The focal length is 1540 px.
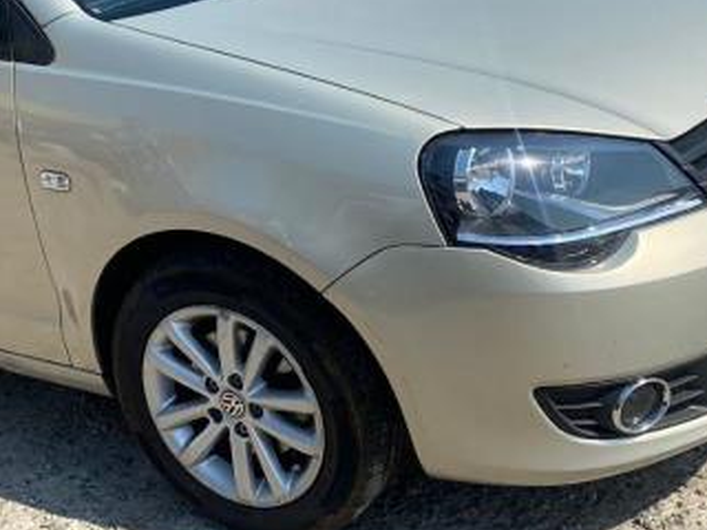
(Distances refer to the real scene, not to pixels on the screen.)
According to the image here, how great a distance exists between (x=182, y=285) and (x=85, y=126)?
397 millimetres

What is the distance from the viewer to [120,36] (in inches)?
127

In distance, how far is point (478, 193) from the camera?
9.36ft

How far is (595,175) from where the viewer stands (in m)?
2.88

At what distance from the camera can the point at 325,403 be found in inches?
122

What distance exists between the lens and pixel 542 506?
345cm

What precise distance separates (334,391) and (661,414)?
625mm

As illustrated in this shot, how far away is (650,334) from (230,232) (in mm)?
814

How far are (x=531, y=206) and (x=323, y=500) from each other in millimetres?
810

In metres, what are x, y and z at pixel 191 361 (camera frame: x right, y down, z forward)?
(-0.35, 0.20, 3.29)

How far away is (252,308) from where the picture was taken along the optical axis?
3.09 metres

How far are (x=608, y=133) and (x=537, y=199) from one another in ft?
0.63

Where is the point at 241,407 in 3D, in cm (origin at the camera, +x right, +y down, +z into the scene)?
(-24, 30, 327)

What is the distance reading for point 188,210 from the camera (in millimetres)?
3068

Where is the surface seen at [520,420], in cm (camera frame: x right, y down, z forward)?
(31, 29, 298)

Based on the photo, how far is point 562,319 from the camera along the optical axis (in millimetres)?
2850

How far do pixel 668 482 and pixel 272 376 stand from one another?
912 millimetres

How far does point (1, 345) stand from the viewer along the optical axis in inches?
145
